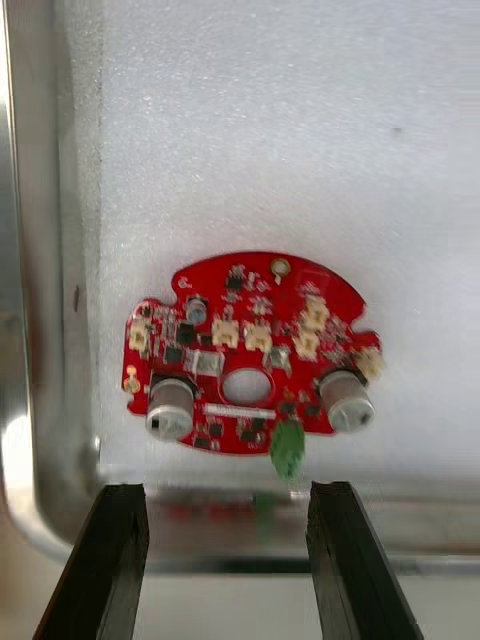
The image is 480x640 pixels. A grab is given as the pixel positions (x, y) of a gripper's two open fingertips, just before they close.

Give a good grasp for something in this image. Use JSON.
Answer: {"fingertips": [[104, 358], [312, 448]]}

